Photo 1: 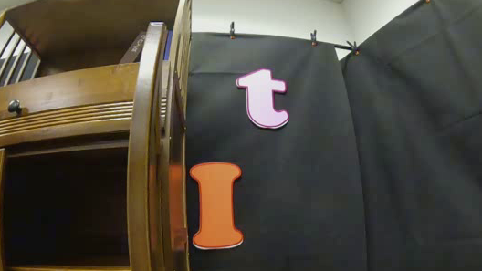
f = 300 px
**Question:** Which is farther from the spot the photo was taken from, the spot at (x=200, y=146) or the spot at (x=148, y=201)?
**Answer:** the spot at (x=200, y=146)

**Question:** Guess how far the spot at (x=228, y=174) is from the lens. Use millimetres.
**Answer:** 951 millimeters

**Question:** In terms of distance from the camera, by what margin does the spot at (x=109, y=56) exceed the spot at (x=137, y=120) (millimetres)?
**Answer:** 799 millimeters

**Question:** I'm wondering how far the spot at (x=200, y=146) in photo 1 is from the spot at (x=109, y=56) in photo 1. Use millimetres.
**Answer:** 508 millimeters

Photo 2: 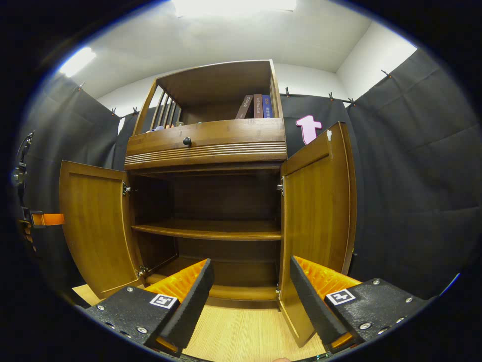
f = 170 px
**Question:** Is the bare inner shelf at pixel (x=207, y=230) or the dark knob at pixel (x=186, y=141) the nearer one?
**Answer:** the dark knob

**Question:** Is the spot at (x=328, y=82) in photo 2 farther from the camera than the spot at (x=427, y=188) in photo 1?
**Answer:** yes

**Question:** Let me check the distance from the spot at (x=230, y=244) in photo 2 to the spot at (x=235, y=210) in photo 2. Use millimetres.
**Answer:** 235 millimeters

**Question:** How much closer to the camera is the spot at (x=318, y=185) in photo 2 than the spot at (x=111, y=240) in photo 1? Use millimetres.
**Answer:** 504 millimeters

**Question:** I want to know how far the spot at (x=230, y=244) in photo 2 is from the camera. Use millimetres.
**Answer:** 825 millimeters

